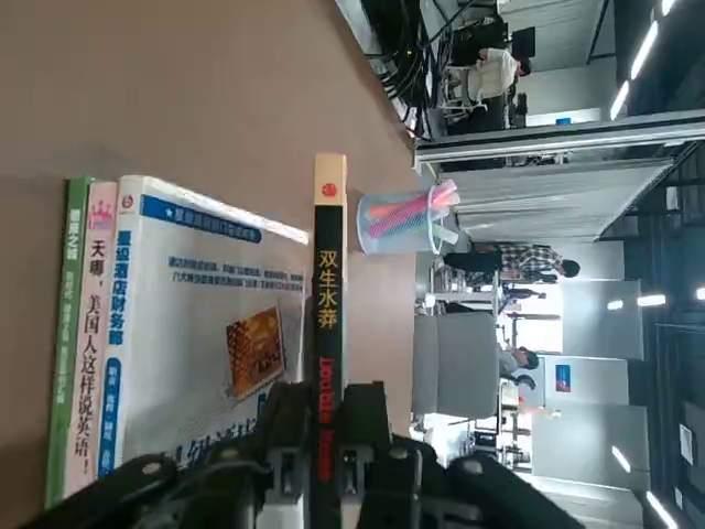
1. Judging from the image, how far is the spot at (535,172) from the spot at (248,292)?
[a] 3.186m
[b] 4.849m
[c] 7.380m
[b]
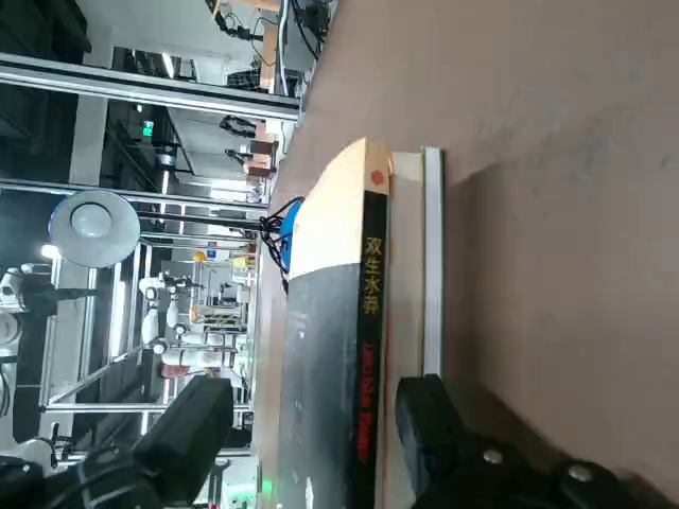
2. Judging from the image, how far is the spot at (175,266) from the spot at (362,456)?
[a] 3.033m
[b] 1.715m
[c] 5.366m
[c]
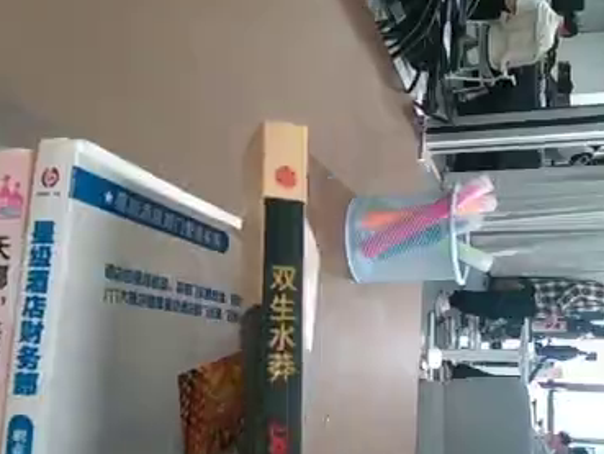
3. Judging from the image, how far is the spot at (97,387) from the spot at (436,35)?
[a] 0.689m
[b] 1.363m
[a]
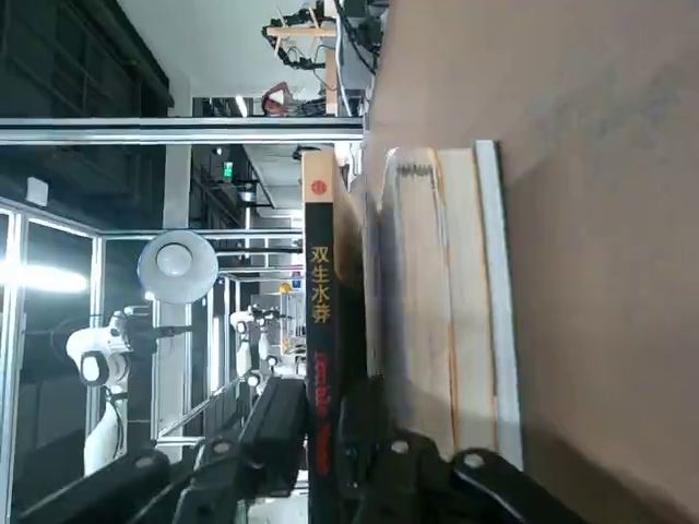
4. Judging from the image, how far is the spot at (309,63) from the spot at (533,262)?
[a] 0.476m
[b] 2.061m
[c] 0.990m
[b]
